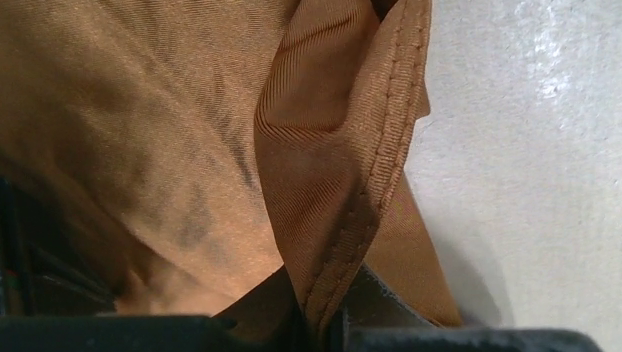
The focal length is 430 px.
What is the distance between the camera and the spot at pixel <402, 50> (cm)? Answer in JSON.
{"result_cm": 8.4}
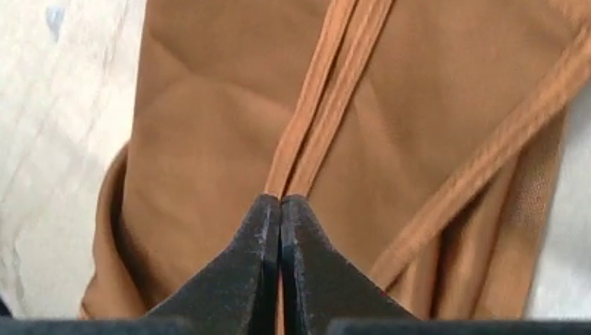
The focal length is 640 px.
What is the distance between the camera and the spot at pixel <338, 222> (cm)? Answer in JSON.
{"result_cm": 21.2}
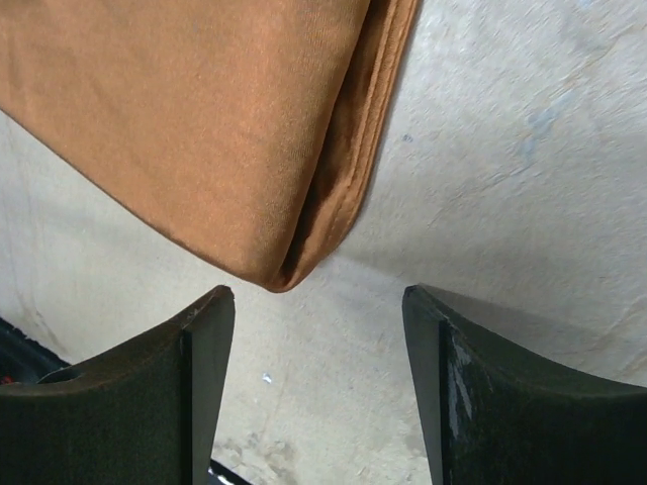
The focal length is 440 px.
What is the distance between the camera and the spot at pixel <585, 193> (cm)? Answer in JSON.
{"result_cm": 11.3}
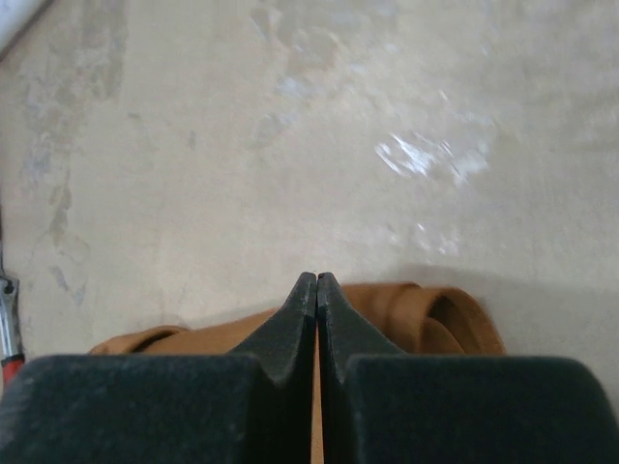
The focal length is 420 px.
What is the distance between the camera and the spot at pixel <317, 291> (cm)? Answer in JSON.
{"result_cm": 12.4}
